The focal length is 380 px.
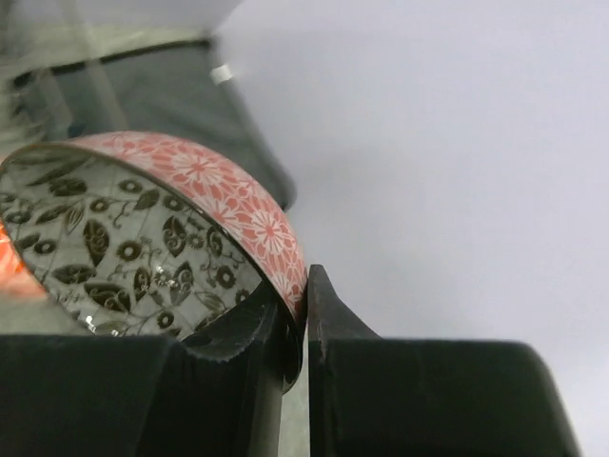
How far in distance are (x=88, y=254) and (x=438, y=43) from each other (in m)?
0.405

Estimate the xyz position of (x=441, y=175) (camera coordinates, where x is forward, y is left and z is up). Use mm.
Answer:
(457, -158, 62)

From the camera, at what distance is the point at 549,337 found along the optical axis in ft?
1.472

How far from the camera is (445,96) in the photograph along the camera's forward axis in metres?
0.424

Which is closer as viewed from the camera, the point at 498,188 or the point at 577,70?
the point at 577,70

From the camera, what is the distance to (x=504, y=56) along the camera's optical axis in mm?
380

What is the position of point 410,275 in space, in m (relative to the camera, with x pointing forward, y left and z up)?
(0.525, -0.139, -0.069)

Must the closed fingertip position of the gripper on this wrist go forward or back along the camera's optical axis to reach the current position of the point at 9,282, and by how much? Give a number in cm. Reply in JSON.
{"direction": "forward", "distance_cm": 14.0}

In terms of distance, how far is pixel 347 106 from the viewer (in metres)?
0.494

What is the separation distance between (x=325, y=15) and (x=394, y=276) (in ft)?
1.181

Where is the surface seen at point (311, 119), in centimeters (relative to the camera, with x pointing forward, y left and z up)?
(53.0, 0.0, 15.2)

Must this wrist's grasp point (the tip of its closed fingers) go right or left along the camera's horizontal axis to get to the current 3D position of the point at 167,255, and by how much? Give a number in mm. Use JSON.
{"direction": "left", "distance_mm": 58}

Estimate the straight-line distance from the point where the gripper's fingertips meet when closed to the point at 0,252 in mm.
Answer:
277

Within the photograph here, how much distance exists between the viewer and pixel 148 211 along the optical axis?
0.157 metres

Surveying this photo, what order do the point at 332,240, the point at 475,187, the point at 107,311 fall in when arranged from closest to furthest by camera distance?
the point at 107,311, the point at 475,187, the point at 332,240

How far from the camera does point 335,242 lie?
22.76 inches

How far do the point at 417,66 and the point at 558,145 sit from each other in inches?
6.81

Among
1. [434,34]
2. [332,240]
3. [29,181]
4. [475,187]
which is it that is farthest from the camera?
[332,240]

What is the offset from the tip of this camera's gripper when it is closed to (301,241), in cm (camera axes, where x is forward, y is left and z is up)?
(46.6, 1.2, -0.6)

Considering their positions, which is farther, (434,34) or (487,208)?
(487,208)

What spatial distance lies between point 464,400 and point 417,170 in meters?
0.465

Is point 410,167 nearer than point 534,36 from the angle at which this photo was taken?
No

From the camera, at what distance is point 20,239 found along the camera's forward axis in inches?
5.48

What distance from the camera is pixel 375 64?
0.455m

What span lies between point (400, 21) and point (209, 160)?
398mm

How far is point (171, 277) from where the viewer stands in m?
0.165

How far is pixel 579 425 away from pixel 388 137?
0.431 meters
